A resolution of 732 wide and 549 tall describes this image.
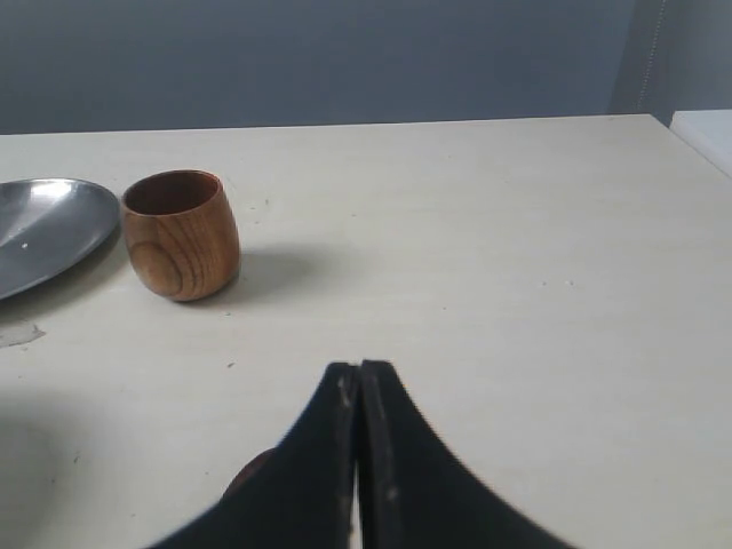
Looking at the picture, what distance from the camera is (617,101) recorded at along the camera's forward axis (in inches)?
37.64

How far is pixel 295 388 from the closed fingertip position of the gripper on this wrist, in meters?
0.227

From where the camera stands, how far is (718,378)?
33.8 centimetres

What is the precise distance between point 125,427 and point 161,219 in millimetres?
124

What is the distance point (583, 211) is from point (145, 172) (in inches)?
16.58

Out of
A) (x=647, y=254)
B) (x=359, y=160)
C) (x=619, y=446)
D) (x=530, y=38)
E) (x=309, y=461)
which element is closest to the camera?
(x=309, y=461)

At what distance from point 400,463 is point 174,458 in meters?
0.259

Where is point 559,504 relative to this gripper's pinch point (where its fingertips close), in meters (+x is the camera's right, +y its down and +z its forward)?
(0.095, 0.091, 0.155)

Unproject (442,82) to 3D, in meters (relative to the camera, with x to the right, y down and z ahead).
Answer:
(0.124, -0.270, 0.903)

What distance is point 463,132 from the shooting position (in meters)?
0.637

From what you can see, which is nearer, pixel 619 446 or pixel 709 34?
pixel 619 446

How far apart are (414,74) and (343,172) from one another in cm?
39.6

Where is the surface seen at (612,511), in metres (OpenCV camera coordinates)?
(0.118, 0.124, 0.272)

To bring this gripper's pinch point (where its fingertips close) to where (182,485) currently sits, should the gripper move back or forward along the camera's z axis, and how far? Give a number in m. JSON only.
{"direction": "forward", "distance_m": 0.168}

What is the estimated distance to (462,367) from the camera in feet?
1.142

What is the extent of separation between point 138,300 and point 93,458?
131 millimetres

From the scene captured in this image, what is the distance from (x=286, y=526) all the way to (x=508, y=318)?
13.35 inches

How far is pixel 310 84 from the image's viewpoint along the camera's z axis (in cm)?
88.2

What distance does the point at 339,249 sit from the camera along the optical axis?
45.4 cm

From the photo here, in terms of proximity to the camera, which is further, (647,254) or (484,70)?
(484,70)

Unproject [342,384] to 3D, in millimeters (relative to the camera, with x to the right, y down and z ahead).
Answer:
(-4, 24, 103)

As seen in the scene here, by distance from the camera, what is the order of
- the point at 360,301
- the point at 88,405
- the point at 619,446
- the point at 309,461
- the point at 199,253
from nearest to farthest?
1. the point at 309,461
2. the point at 619,446
3. the point at 88,405
4. the point at 199,253
5. the point at 360,301

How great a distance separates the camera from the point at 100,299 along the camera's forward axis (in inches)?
16.15

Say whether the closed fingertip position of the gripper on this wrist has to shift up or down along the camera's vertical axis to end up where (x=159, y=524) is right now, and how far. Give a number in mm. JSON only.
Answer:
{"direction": "down", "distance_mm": 98}

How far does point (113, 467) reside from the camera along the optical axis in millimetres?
297

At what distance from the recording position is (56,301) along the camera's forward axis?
41.0cm
